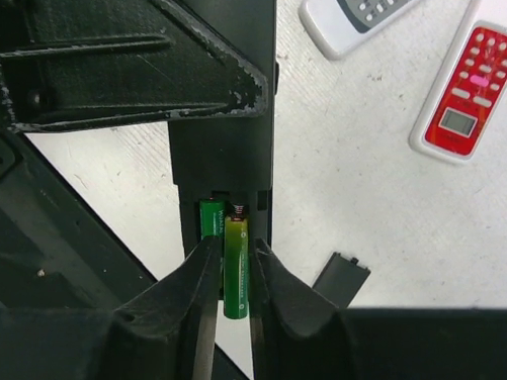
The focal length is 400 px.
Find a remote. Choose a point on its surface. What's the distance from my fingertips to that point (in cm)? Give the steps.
Where the fingertips would meet: pixel (231, 243), depth ≈ 14.9 cm
Remote: pixel (501, 20), depth ≈ 30.0 cm
Forward = object depth − fingertip depth = 30.0 − 14.9 = 15.1 cm
Right of the fingertips ≈ 20.2 cm
Down from the fingertips ≈ -15.1 cm
Total distance = √(forward² + right² + down²) = √(15.1² + 20.2² + (-15.1)²) = 29.4 cm
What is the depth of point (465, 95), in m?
0.311
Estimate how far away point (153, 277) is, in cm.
38.3
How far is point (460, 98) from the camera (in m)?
0.314
